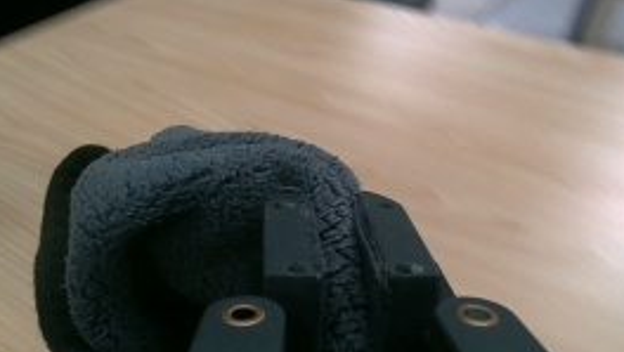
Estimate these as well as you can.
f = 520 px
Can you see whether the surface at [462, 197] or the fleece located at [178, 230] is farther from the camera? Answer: the surface at [462, 197]
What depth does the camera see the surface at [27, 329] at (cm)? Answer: 23.3 cm
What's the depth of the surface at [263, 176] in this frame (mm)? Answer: 114 mm
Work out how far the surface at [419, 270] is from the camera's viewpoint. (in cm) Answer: 7.8 cm
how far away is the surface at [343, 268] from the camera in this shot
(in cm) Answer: 9.2 cm
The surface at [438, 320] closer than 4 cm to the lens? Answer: no
